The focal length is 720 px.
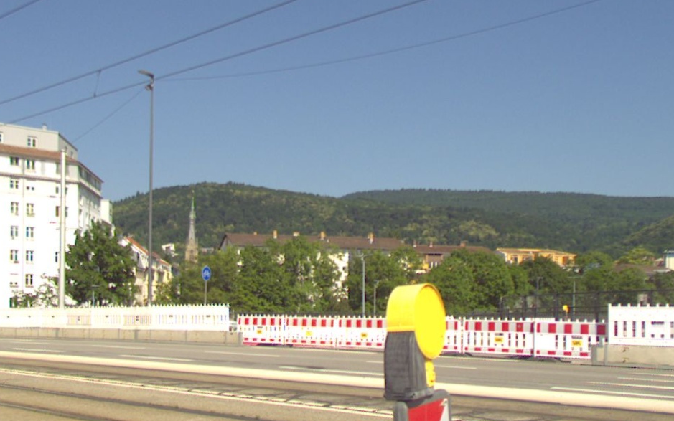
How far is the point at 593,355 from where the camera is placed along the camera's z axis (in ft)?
61.4

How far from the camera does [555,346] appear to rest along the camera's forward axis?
21686mm

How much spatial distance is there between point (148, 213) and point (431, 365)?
1978 centimetres

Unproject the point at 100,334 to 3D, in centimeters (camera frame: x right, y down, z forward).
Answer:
(-1039, 524, 3007)

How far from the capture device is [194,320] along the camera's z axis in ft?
87.8

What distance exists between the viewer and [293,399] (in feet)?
28.7

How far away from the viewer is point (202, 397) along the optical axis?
8.95 meters

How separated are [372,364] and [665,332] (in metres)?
6.78

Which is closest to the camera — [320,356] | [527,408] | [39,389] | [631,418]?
[631,418]

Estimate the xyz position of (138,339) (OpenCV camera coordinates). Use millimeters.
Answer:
(-8135, 5142, 28352)

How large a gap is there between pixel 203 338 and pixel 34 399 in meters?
17.7

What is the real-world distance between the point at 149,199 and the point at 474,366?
20.7m

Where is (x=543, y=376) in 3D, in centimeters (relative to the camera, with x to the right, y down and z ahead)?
(410, 329, 1472)

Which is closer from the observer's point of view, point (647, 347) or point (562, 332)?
point (647, 347)

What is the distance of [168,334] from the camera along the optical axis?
27.4 m

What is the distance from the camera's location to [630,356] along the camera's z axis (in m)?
17.7

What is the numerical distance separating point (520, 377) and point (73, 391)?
8832 millimetres

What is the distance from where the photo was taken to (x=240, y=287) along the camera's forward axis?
77867mm

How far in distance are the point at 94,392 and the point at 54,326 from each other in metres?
25.2

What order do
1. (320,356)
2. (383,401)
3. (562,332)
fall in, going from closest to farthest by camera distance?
1. (383,401)
2. (562,332)
3. (320,356)

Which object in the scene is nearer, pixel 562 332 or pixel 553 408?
pixel 553 408

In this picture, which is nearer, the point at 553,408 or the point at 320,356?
the point at 553,408

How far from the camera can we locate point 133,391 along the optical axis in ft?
31.3
